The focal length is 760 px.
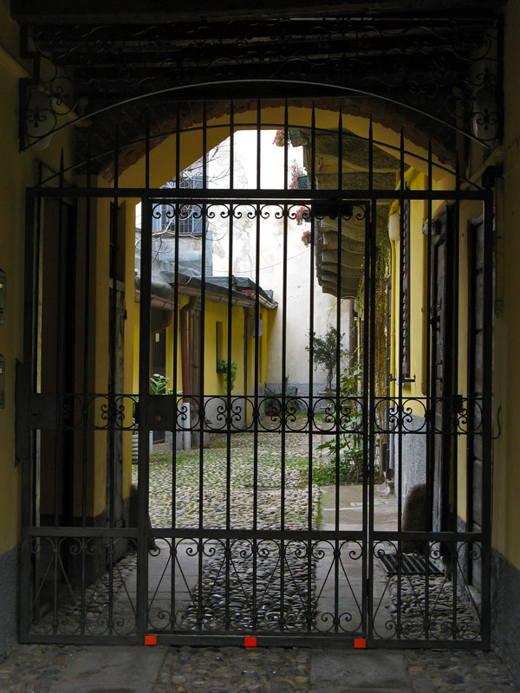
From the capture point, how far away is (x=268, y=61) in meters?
5.13

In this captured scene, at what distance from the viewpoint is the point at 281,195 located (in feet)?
14.9

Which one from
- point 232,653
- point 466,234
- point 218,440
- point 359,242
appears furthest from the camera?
point 218,440

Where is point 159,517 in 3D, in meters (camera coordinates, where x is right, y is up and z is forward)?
(-1.12, -1.92, 8.51)

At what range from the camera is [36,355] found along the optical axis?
185 inches

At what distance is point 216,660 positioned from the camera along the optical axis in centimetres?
430

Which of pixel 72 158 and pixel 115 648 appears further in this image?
pixel 72 158

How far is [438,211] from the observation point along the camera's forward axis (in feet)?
21.0

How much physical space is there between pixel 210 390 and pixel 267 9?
1340 centimetres

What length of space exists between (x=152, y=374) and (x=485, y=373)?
10057 mm

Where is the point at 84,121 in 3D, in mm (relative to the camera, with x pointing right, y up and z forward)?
(-1289, 1651, 5559)

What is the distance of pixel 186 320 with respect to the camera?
15.0 meters

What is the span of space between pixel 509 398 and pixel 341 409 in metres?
0.95

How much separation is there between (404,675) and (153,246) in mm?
14320

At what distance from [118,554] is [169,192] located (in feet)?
11.2

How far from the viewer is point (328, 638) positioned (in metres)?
4.48

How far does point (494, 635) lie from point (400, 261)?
392 centimetres

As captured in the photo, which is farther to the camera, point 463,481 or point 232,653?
point 463,481

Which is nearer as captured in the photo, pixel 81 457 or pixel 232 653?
pixel 232 653

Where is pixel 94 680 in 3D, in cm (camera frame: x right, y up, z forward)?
(-88, -178, 402)

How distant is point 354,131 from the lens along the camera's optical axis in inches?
254

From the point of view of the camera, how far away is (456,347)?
15.1 ft

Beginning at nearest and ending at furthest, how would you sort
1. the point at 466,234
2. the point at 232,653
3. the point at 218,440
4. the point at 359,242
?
1. the point at 232,653
2. the point at 466,234
3. the point at 359,242
4. the point at 218,440
